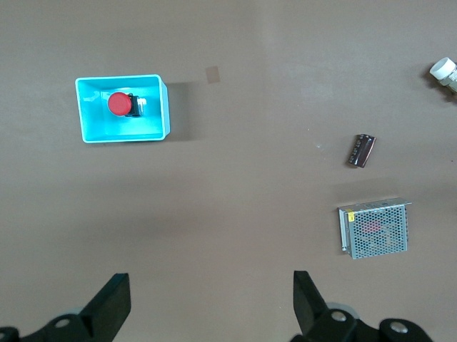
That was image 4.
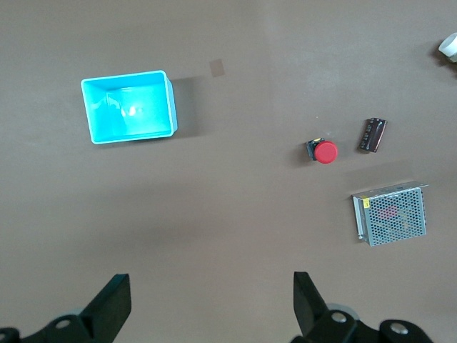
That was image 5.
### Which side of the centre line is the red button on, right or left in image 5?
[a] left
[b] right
b

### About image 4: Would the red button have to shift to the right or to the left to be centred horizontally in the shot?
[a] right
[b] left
a

